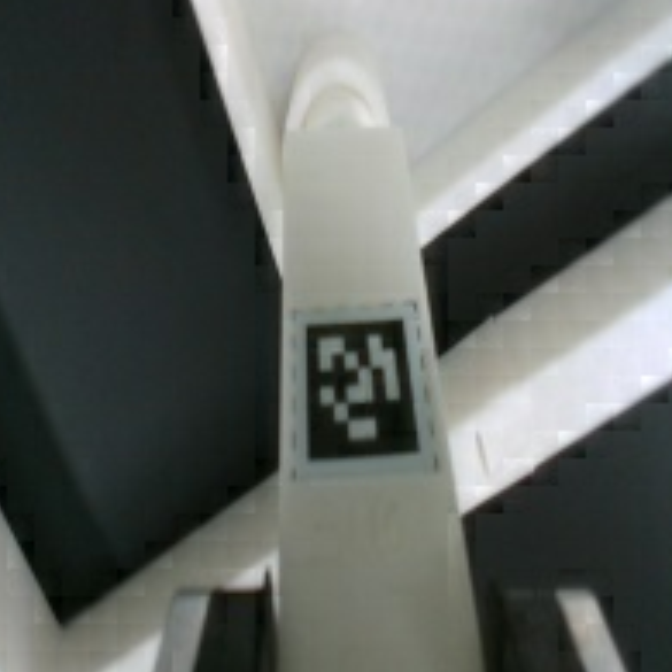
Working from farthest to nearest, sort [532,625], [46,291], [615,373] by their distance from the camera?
[46,291], [615,373], [532,625]

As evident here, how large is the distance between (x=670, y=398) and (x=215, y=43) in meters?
0.190

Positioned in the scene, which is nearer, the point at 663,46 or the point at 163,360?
the point at 663,46

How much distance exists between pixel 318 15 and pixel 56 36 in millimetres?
88

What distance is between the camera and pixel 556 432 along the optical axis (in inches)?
7.33

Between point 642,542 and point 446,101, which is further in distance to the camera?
point 642,542

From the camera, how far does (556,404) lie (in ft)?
0.603

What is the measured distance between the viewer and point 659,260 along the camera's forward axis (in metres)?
0.182

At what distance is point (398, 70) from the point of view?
184mm

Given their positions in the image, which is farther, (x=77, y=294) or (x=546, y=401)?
(x=77, y=294)

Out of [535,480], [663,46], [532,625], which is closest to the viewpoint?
[532,625]

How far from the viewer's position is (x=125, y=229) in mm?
201

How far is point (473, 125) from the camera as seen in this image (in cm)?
18.7

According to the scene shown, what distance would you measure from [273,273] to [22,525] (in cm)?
12.8

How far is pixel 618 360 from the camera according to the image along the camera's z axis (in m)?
0.179

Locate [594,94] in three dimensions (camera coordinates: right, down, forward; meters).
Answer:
(0.076, -0.040, 0.160)

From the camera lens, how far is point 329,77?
6.36 inches

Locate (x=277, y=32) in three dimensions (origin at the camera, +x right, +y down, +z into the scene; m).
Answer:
(-0.019, -0.056, 0.181)

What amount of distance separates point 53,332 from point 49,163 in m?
0.038

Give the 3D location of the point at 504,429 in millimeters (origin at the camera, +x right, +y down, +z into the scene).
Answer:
(58, 18, 186)

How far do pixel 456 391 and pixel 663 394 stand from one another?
0.091 metres

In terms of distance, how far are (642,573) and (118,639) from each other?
0.223m

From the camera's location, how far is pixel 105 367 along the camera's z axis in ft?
0.707
